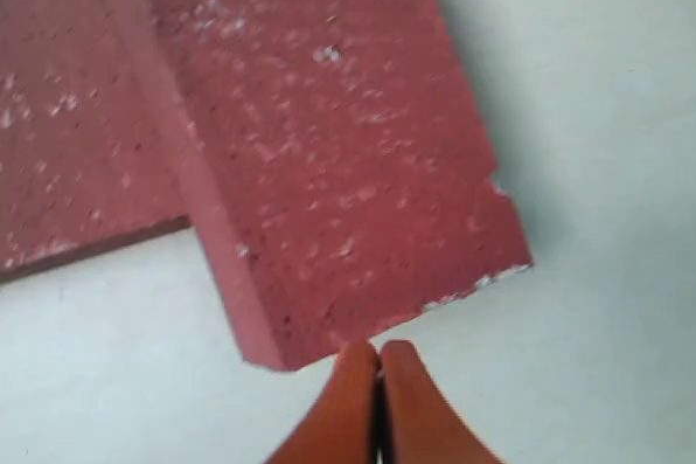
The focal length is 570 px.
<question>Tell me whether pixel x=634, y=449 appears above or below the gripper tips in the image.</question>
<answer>Pixel x=634, y=449 appears below the gripper tips in the image.</answer>
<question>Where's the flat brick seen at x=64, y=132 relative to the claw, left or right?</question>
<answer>My answer: left.</answer>
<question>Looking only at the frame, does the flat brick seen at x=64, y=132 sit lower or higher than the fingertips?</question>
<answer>In the frame, the flat brick seen at x=64, y=132 appears higher than the fingertips.</answer>
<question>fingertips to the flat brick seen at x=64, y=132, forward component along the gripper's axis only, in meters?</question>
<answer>0.126m.</answer>
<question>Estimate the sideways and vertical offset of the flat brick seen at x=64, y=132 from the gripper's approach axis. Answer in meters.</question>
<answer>It's 0.122m to the left and 0.029m up in the gripper's frame.</answer>
